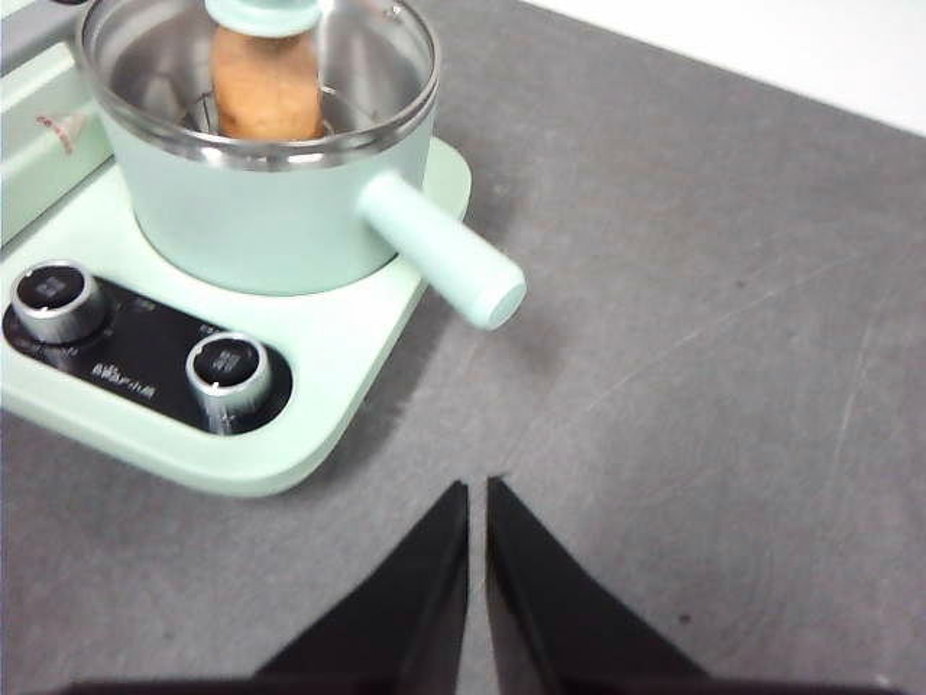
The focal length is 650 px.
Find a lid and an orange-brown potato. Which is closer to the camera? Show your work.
Lid: at (369, 44), depth: about 33.2 cm
Orange-brown potato: at (264, 86), depth: about 29.8 cm
Compare the depths: 29.8 < 33.2
Answer: orange-brown potato
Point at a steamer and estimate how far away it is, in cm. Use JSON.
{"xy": [277, 203], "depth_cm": 28.2}
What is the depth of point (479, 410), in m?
0.375
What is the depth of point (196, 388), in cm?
27.7
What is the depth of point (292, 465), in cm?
28.1
